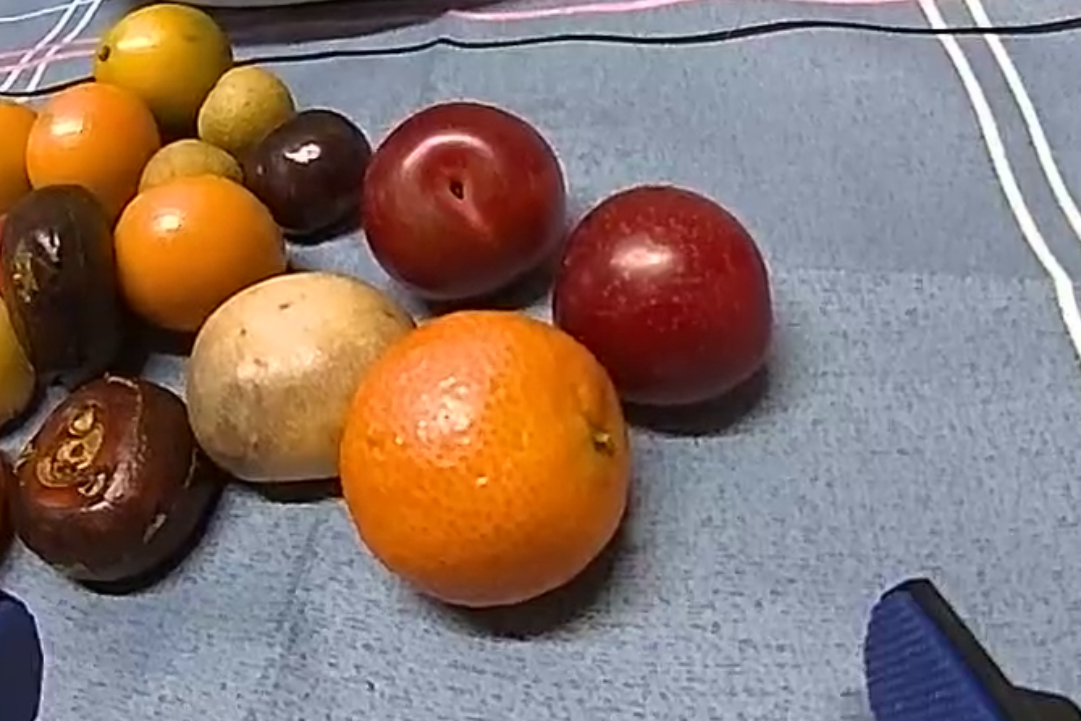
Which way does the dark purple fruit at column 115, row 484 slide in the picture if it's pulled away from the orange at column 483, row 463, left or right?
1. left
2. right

1. left

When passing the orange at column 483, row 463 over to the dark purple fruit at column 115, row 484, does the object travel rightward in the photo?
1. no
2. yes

1. no

